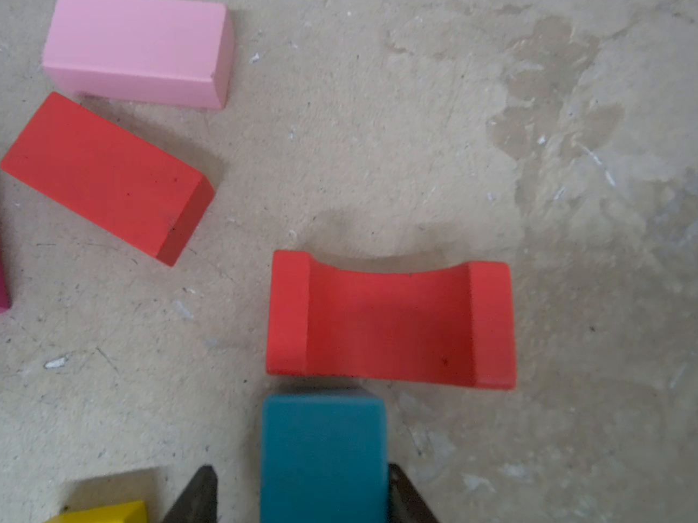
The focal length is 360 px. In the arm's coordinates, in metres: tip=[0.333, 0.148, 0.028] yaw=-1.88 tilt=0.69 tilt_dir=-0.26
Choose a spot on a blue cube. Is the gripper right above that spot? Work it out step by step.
Blue cube: at (322, 440)
Spot straight below the gripper: (291, 488)
Gap right in the image ≈ 0.007 m
Gap up in the image ≈ 0.013 m
Image right, in the arm's axes = (cos(yaw), sin(yaw)) = (cos(-1.88), sin(-1.88)) = (-0.304, -0.953)
Image up, in the arm's axes = (-sin(yaw), cos(yaw)) = (0.953, -0.304)
Move = gap right * image right + gap up * image up = 0.007 * (-0.304, -0.953) + 0.013 * (0.953, -0.304) = (0.010, -0.011) m
Goal = tip + move = (0.333, 0.148) + (0.010, -0.011) = (0.343, 0.137) m
Distance to move = sqrt(0.010^2 + (-0.011)^2) = 0.015 m
Lined up (within 0.02 m)? 0.015 < 0.02, so yes
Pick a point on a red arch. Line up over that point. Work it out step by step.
Red arch: at (389, 323)
Spot straight below the gripper: (291, 488)
Gap right in the image ≈ 0.027 m
Gap up in the image ≈ 0.039 m
Image right, in the arm's axes = (cos(yaw), sin(yaw)) = (cos(-1.88), sin(-1.88)) = (-0.304, -0.953)
Image up, in the arm's axes = (-sin(yaw), cos(yaw)) = (0.953, -0.304)
Move = gap right * image right + gap up * image up = 0.027 * (-0.304, -0.953) + 0.039 * (0.953, -0.304) = (0.029, -0.038) m
Goal = tip + move = (0.333, 0.148) + (0.029, -0.038) = (0.362, 0.110) m
Distance to move = sqrt(0.029^2 + (-0.038)^2) = 0.048 m
Lined up already (within 0.02 m)? 0.048 >= 0.02, so no
